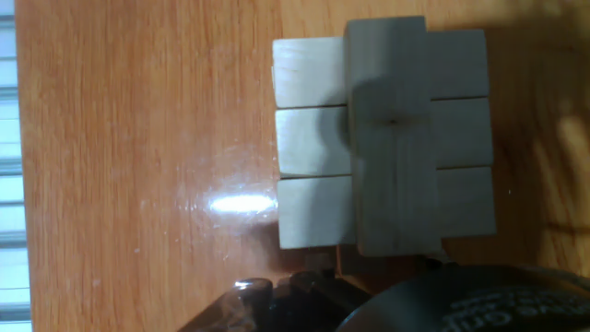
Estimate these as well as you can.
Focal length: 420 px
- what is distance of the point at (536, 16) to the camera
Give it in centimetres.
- Close to 26.7 centimetres.
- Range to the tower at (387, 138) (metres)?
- I'd say 0.133 metres.
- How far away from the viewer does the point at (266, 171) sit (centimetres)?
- Close to 25.9 centimetres.
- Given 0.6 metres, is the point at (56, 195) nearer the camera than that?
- Yep.
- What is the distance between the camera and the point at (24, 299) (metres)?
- About 0.255 metres from the camera.
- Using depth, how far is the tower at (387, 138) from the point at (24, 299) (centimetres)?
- About 24.8 centimetres, straight-line.
